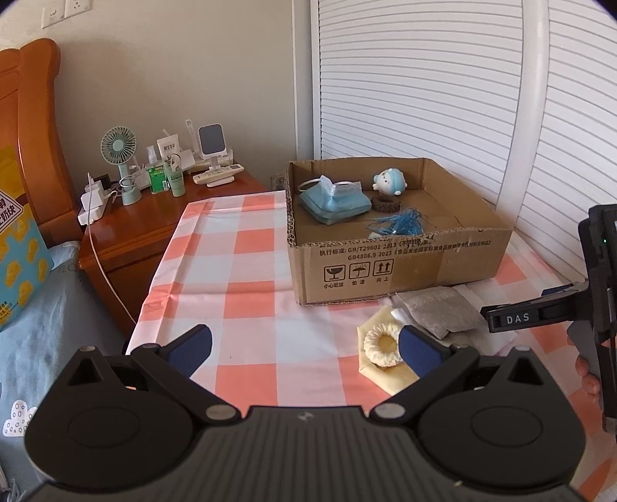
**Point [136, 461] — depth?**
That's 3.8 centimetres.

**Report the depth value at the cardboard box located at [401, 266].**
Maybe 27.4 centimetres.

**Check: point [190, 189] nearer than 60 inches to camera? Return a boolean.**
True

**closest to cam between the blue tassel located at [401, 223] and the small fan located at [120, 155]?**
The nearer one is the blue tassel.

